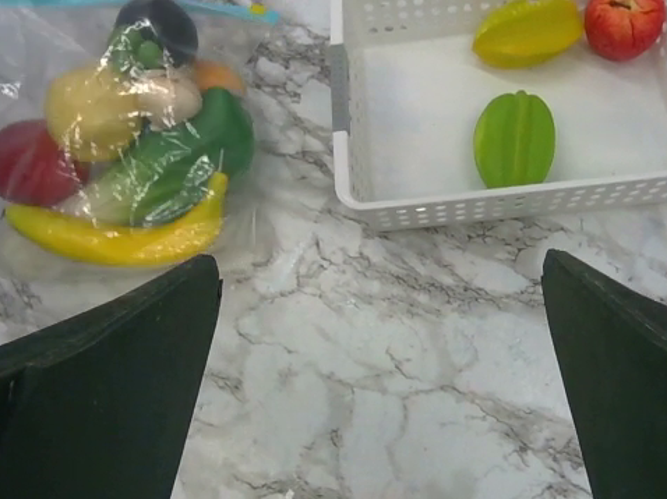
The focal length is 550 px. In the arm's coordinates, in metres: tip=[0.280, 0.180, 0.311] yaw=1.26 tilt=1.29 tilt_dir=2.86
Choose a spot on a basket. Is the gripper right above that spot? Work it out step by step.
Basket: at (537, 202)
Going straight down, the gripper lands at: (428, 374)
Error right in the image ≈ 0.088 m
Error up in the image ≈ 0.119 m
Image right, in the arm's axes = (cos(yaw), sin(yaw)) = (cos(1.26), sin(1.26)) = (0.306, 0.952)
Image up, in the arm's axes = (-sin(yaw), cos(yaw)) = (-0.952, 0.306)
Move = error right × image right + error up × image up = 0.088 × (0.306, 0.952) + 0.119 × (-0.952, 0.306) = (-0.086, 0.120) m
Goal = tip + move = (0.280, 0.180) + (-0.086, 0.120) = (0.194, 0.300) m
Distance to move = √((-0.086)² + 0.120²) = 0.148 m
Lined up (within 0.02 m)? 0.148 ≥ 0.02, so no
